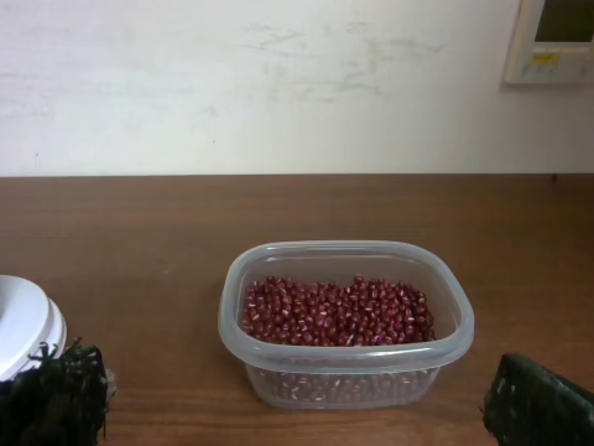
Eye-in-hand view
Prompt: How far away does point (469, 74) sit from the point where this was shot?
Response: It's 0.566 metres away.

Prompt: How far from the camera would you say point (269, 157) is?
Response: Estimated at 0.614 metres.

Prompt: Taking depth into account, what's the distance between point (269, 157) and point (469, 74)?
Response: Looks like 0.313 metres.

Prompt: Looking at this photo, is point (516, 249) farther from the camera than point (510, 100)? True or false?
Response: False

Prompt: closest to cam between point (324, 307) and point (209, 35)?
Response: That's point (324, 307).

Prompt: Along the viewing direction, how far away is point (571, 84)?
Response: About 0.577 metres from the camera.

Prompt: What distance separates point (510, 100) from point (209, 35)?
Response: 0.440 metres or so.

